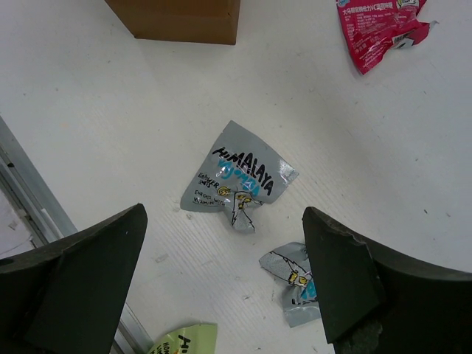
How far forward must the end effector still travel before its fingertips come level with the pink-red packet at (377,26)? Give it in inches. Tell me briefly. Estimated 8.4 in.
sideways offset the green packet at (195,339) vs gripper
Give it in inches. Tell me briefly. About 1.3 in to the left, I think.
Relative to my fingertips, how far to the side is the pink-red packet at (377,26)? Give it in inches. Tell me briefly. 5.7 in to the right.
